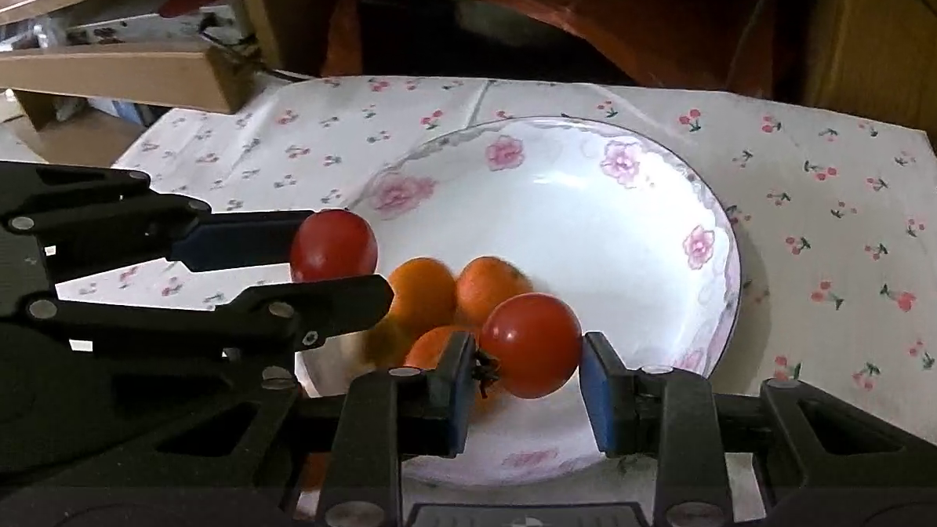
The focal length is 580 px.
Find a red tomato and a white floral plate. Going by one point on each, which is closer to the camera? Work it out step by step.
Red tomato: pixel (532, 333), depth: about 13.6 cm
White floral plate: pixel (610, 223), depth: about 26.7 cm
Compare the depths: 13.6 < 26.7
Closer: red tomato
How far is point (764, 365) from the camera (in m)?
0.216
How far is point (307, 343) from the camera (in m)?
0.143
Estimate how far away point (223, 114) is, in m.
0.409
